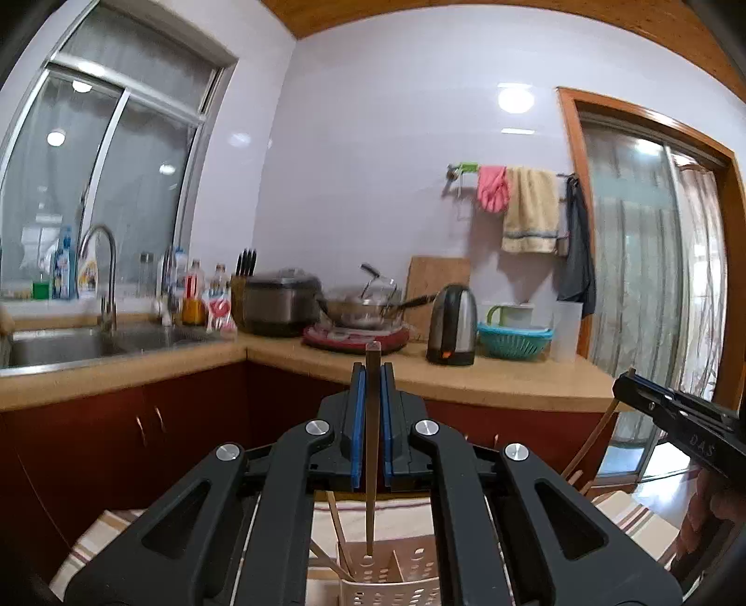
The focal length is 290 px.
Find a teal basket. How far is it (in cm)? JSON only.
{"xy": [516, 342], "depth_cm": 82.9}
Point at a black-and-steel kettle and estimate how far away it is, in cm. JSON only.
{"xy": [452, 326], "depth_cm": 76.7}
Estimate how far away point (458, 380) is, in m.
0.659
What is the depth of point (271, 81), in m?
1.418
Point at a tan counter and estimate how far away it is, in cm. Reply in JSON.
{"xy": [466, 374], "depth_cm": 70.9}
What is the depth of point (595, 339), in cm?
112.9
